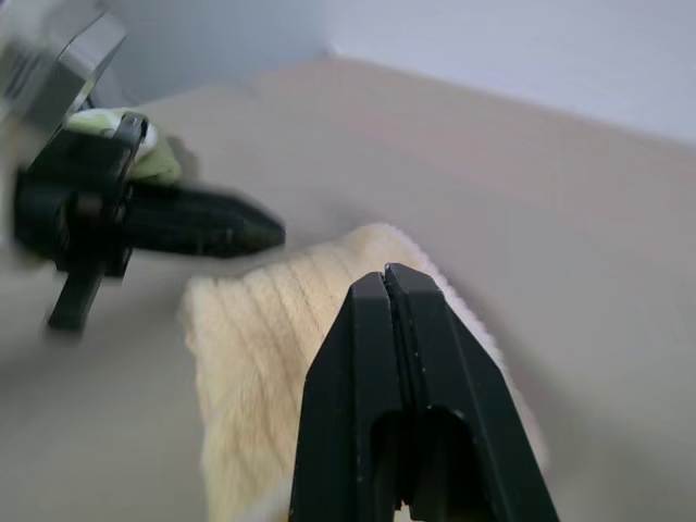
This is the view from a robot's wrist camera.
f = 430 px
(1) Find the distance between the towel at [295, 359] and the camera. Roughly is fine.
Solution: It's 19 centimeters away.
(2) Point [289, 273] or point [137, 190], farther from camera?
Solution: That would be point [289, 273].
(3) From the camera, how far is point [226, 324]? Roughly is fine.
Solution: I'd estimate 20 centimeters.
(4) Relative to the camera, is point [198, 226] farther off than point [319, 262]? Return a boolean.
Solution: false
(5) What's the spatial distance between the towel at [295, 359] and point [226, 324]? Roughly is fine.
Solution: Just about 4 centimeters.
